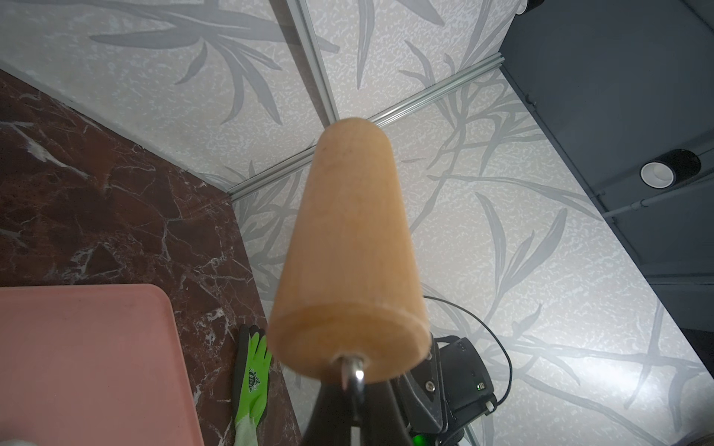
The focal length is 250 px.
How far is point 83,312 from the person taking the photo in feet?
0.946

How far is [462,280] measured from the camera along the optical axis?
697mm

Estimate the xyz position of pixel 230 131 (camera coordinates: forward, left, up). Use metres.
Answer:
(0.619, 0.310, 0.211)

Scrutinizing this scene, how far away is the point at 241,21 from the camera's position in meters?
0.425

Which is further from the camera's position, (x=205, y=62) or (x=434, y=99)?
(x=434, y=99)

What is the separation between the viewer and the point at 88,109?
43.1cm

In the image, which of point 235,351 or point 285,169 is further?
point 285,169

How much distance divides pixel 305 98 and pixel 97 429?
0.635 m

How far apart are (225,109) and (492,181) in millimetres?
727

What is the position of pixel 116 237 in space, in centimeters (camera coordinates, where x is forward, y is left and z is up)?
(36.8, 35.2, -2.2)

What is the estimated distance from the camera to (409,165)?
78.2cm

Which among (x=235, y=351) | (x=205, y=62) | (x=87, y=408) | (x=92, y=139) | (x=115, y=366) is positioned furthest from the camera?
(x=235, y=351)

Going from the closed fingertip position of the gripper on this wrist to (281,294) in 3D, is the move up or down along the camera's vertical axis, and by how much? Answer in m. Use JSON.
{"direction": "up", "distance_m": 0.032}

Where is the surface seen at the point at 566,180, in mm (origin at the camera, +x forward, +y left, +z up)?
(699, -591, 108)

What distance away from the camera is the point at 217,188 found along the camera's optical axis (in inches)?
27.94

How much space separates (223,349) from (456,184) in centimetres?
70.3

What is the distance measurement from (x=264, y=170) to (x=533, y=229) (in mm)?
819

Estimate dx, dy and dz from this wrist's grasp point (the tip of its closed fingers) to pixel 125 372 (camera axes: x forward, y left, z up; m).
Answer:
(0.208, 0.280, -0.122)

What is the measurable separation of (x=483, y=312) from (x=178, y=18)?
2.822 ft

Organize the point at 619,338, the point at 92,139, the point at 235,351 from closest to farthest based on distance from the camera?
the point at 92,139
the point at 235,351
the point at 619,338

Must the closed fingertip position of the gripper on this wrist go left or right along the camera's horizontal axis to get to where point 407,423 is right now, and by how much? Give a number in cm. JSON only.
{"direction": "right", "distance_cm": 3.7}

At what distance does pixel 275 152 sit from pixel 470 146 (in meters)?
0.598

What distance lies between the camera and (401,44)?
60.7 cm

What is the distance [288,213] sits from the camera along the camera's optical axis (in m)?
0.812

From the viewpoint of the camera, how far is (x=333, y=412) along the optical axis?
0.066m

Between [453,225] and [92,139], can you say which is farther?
[453,225]

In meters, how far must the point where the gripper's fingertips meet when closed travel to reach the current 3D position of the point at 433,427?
0.130
